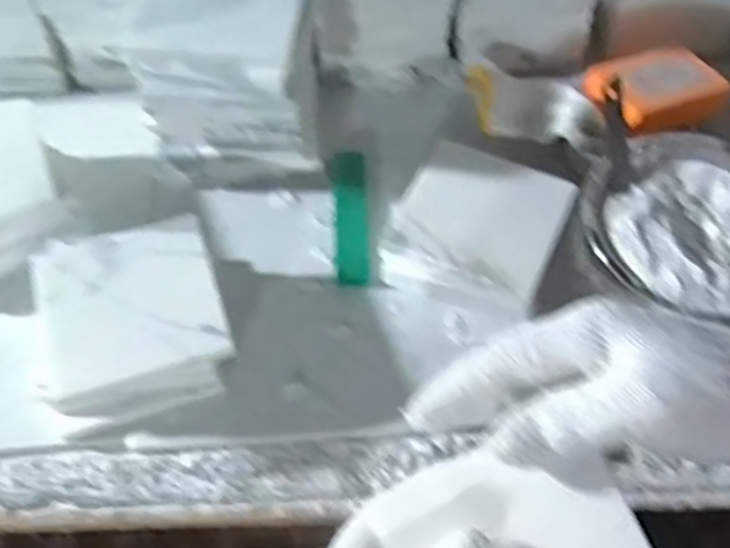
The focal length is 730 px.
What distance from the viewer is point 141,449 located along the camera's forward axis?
44.2 centimetres

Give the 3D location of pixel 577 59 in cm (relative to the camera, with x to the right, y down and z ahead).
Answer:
(17.3, -17.5, 59.5)

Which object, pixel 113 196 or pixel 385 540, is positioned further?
pixel 113 196

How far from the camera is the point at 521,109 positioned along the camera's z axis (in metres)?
0.542

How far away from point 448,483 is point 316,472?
0.465 feet

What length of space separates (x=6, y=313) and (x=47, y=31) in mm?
218

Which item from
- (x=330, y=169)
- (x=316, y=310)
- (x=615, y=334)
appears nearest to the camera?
(x=615, y=334)

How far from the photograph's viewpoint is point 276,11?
1.482ft

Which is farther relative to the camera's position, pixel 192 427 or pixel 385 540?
pixel 192 427

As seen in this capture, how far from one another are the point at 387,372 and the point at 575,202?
17.0 cm

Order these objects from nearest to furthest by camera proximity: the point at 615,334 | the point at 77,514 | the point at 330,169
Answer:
the point at 615,334 → the point at 77,514 → the point at 330,169

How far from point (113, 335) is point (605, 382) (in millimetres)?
266

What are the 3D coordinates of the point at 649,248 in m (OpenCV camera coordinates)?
(0.182, -0.016, 0.469)

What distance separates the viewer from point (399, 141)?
62.5 centimetres

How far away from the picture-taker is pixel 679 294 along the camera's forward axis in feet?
1.485

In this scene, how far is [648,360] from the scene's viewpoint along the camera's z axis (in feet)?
0.962

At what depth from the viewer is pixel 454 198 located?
19.25 inches

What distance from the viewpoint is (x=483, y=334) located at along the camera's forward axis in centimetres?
48.0

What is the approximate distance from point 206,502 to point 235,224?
194 mm

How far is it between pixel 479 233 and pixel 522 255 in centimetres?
3.1

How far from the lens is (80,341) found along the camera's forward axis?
0.408 m

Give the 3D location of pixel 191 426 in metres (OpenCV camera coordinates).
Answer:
(-0.107, 0.093, 0.447)

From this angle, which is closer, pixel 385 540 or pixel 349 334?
pixel 385 540
